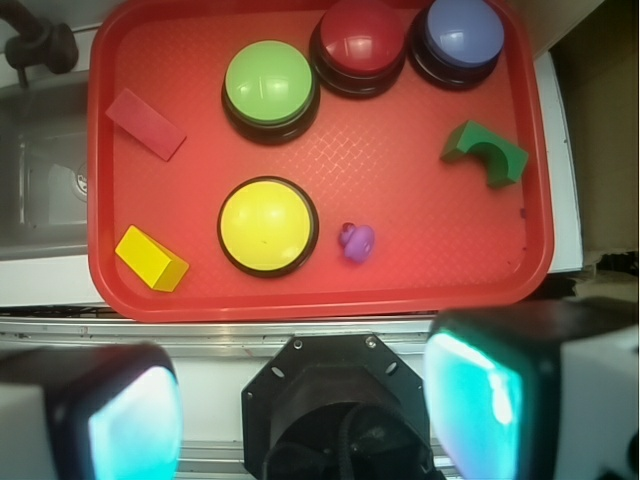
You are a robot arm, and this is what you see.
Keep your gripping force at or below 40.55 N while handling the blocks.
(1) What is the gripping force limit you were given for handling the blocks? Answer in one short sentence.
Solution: The gripping force limit is 40.55 N.
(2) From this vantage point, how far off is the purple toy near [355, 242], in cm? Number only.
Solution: 27.4
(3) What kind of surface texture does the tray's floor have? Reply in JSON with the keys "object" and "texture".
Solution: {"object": "tray", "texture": "fine raised crisscross pattern"}
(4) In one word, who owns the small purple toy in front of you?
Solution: Unknown
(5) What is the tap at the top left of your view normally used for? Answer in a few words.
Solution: Running water into the sink
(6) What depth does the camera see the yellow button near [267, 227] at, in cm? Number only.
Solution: 25.6
